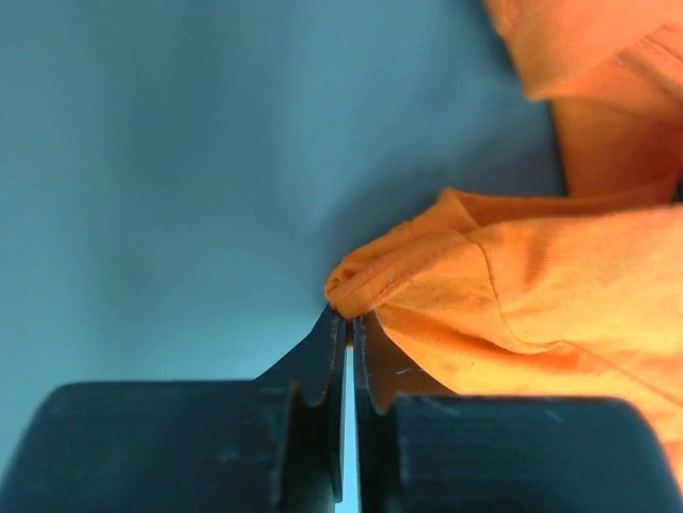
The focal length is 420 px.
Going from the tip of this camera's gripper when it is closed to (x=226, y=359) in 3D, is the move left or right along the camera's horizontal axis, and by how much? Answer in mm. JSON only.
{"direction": "left", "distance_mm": 46}

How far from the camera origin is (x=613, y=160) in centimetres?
12.8

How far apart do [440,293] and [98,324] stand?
0.382ft

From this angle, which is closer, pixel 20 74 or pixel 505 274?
pixel 20 74

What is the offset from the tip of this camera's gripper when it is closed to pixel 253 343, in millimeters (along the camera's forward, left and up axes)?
(5, 36, -13)

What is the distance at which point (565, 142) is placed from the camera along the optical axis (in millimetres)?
129

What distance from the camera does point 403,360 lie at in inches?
3.61

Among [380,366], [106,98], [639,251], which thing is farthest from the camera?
[639,251]

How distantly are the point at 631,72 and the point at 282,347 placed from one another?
14.1 cm

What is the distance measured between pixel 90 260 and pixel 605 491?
0.142 meters

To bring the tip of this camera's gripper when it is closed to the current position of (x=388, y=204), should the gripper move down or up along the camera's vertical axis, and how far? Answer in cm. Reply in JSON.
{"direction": "up", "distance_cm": 3.6}

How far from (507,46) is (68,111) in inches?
4.77

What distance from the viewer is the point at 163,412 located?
0.033 m

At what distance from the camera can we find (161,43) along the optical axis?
105 millimetres

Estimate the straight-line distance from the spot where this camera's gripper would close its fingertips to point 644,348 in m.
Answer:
0.112

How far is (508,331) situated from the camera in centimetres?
14.5

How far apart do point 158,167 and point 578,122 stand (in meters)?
0.125

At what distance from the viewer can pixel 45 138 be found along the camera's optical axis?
11.2 centimetres

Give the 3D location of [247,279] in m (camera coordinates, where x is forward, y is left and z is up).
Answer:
(0.141, 0.034, -0.008)

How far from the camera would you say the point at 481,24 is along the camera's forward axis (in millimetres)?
113

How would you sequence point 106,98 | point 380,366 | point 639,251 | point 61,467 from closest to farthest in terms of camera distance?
point 61,467
point 380,366
point 106,98
point 639,251

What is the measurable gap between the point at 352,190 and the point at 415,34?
4.7cm

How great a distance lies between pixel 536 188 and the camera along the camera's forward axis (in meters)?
0.139

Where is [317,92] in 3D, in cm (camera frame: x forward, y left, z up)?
(11.6, 0.8, 4.6)

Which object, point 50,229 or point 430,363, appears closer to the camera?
point 50,229

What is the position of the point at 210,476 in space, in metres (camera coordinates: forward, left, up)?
(0.030, 0.010, -0.016)

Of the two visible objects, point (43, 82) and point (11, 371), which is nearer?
point (43, 82)
